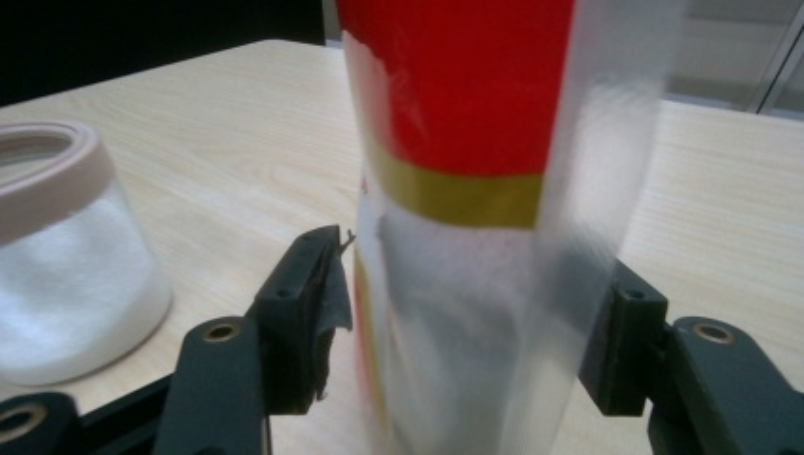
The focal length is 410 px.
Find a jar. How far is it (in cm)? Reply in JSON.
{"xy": [65, 275], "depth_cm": 15.9}
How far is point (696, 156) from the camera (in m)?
0.317
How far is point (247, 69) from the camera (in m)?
0.549
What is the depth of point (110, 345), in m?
0.183
